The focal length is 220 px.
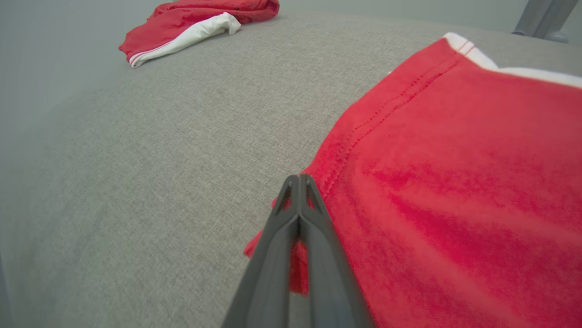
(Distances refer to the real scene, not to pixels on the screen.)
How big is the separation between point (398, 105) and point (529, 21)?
527 mm

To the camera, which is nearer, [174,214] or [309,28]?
[174,214]

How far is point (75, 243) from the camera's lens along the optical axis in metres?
0.162

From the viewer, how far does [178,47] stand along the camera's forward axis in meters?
0.311

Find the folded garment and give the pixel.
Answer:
(454,181)

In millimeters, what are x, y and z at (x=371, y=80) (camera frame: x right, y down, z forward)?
(66, -68, 184)

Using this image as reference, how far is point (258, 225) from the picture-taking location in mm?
130

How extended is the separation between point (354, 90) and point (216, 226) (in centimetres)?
14.4

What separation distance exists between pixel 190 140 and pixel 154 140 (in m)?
0.040

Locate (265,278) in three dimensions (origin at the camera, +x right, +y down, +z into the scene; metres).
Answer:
(-0.007, 0.031, 0.060)

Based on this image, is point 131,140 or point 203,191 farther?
point 131,140

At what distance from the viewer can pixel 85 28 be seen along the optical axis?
63.8 cm

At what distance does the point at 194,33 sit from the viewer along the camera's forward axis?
0.305 metres

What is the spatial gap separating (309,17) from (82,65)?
2.545ft

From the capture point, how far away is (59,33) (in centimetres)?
60.2

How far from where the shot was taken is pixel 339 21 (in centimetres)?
28.0

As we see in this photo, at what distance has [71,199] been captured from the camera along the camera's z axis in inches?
7.47

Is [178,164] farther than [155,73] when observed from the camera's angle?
No
